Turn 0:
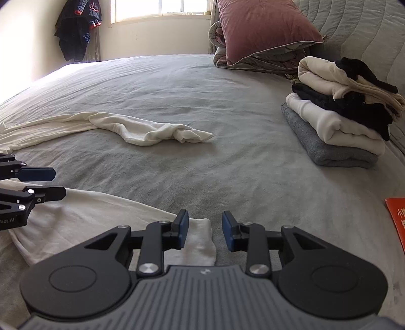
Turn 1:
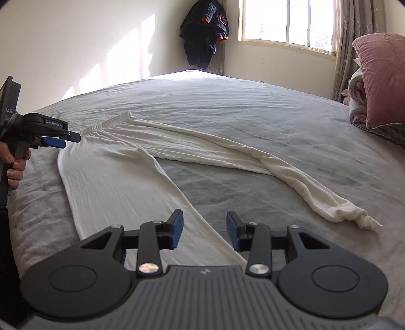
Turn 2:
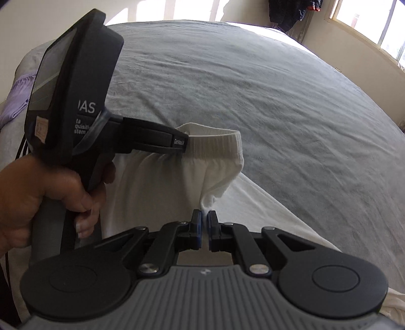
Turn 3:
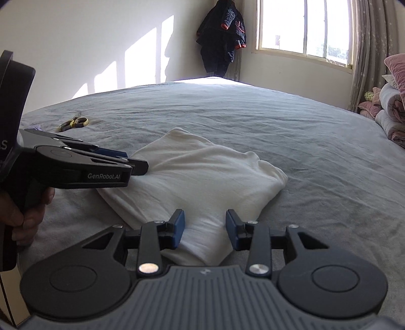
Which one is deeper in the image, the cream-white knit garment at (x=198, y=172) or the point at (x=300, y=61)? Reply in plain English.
I think the point at (x=300, y=61).
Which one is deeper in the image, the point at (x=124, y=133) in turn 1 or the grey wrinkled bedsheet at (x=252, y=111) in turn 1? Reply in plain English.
Farther: the grey wrinkled bedsheet at (x=252, y=111) in turn 1
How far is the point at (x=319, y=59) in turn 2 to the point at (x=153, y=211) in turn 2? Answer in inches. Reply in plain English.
Roughly 56.2 inches.
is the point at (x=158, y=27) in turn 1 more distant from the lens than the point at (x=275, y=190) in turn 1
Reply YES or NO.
YES.
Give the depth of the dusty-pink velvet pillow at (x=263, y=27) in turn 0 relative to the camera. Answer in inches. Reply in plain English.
Looks like 21.4 inches.
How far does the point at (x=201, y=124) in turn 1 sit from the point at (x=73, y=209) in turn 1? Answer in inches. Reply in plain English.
Somewhere around 15.4 inches.
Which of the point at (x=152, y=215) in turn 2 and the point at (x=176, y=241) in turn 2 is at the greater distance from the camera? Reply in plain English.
The point at (x=152, y=215) in turn 2 is farther.
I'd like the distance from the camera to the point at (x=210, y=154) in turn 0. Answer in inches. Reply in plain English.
Close to 10.4 inches.
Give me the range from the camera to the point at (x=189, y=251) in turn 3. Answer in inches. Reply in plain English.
Roughly 4.7 inches from the viewpoint.
